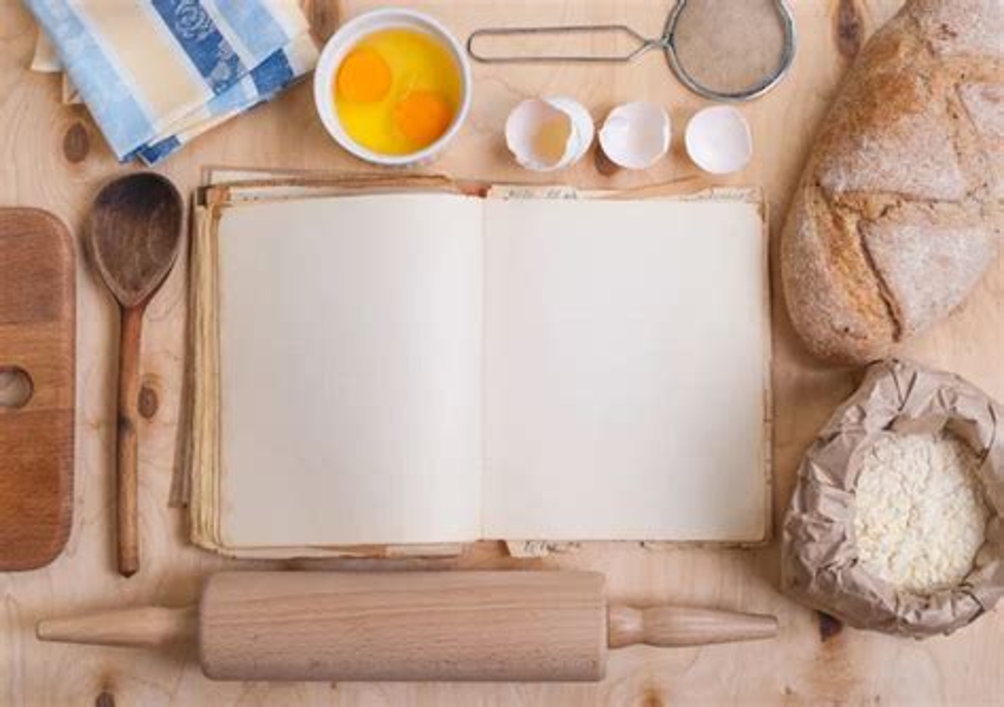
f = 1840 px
The wooden spoon is bigger or the wooden rolling pin is bigger?
Answer:
wooden rolling pin
Find the true width of the white ceramic bowl at x=346, y=47. Give it in meters. Round it. Leave out the unit.
Answer:
0.09
Can the hand, opened 0.32 meters, get around the blank book page at x=352, y=369? Answer yes or no.
Answer:
Yes
Please, the length of the open blank cookbook (meters)? Round it. Leave out the unit.
Answer:
0.33
